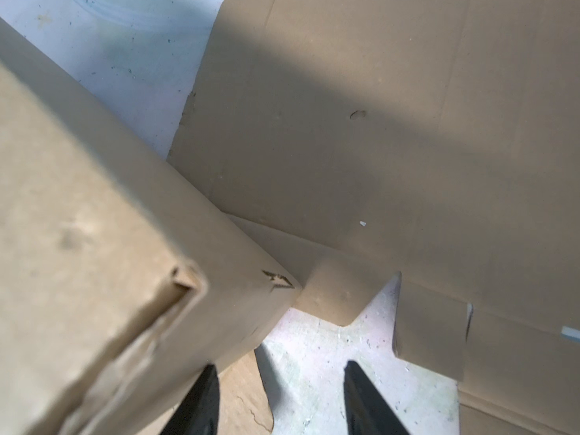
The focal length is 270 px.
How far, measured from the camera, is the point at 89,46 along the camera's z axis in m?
0.278

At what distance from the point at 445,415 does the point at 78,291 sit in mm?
218

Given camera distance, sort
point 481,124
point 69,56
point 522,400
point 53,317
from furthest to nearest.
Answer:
point 69,56 → point 481,124 → point 522,400 → point 53,317

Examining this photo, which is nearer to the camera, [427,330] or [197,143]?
[427,330]

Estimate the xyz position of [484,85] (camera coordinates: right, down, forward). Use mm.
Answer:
(147, -94, 212)

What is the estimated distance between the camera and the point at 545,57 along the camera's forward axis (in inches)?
8.31

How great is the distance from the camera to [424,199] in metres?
0.202

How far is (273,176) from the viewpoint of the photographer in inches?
8.68

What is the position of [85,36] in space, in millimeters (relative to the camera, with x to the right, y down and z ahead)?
(-220, -182, 282)

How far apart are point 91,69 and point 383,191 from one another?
31.1cm

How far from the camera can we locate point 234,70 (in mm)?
245

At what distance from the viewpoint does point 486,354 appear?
0.177m

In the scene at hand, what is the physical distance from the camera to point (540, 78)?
20.8 cm

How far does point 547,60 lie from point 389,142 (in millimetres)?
125

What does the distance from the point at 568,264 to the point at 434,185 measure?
0.306 ft

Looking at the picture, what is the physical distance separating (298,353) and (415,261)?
0.105 m

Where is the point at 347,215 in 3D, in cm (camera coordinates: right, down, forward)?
(4.3, -0.1, 20.6)

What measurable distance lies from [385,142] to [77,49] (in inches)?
12.95

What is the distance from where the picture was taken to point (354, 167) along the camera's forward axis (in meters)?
0.213

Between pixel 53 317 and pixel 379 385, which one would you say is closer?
pixel 53 317

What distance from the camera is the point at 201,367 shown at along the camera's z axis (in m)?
0.090

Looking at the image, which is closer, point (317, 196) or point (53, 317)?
point (53, 317)

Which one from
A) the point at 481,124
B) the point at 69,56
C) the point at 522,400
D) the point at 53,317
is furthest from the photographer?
the point at 69,56
